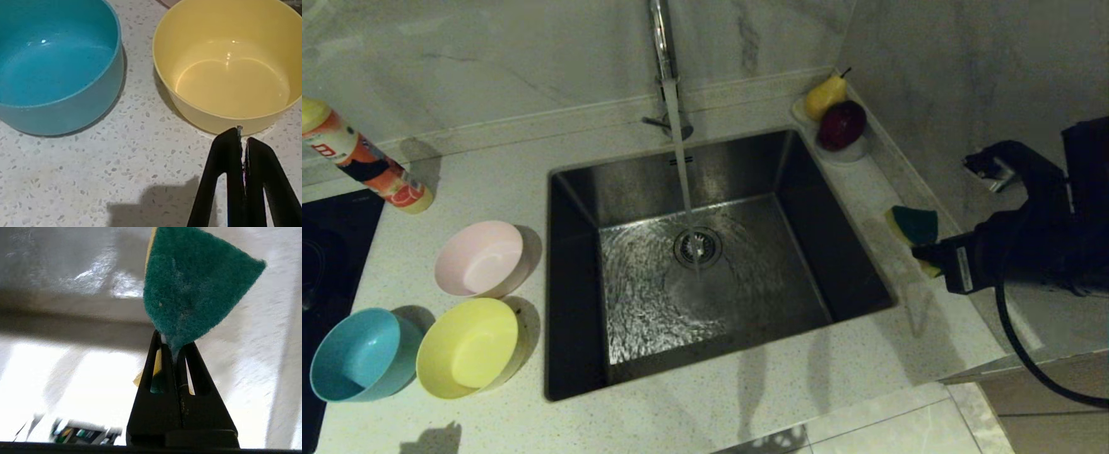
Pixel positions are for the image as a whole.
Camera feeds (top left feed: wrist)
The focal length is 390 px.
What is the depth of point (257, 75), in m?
0.33
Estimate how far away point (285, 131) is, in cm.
31.9
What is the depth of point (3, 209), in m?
0.28
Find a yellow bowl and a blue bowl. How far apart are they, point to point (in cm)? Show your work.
Yellow bowl: at (236, 57), depth ≈ 33.8 cm
Blue bowl: at (41, 54), depth ≈ 32.8 cm
Offset across the image ≈ 16.7 cm
Depth offset = 33.8 - 32.8 = 1.0 cm
Distance = sqrt(offset across the image^2 + depth offset^2) = sqrt(16.7^2 + 1.0^2) = 16.7 cm
